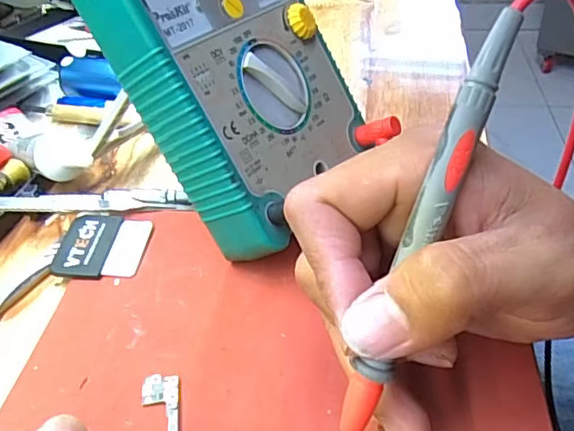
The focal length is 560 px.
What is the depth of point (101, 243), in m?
0.268
